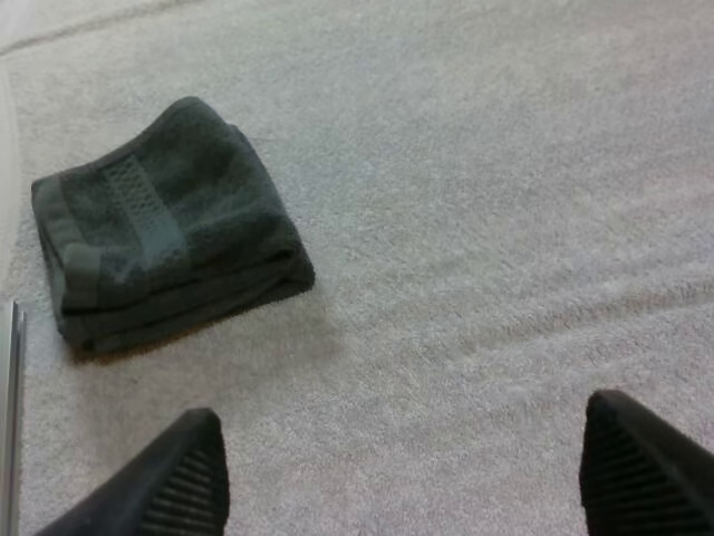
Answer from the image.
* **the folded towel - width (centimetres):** 15.1
